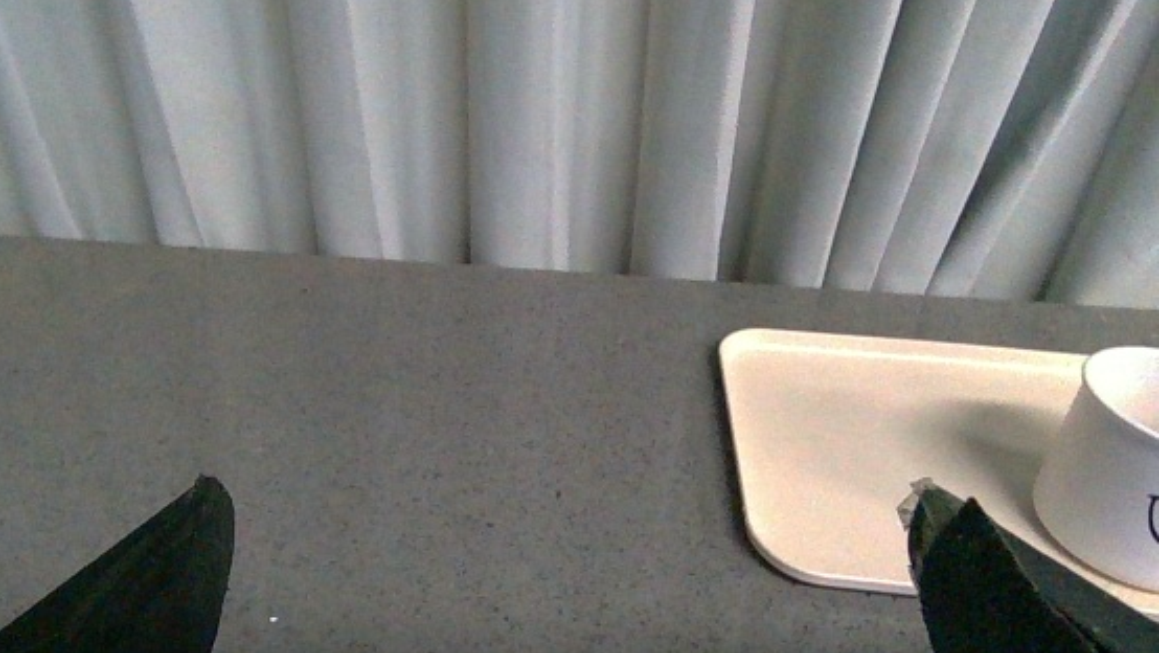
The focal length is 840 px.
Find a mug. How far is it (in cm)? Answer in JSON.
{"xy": [1097, 488], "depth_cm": 38.5}
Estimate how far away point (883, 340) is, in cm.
57.4
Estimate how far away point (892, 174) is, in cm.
58.8
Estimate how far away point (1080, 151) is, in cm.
59.5
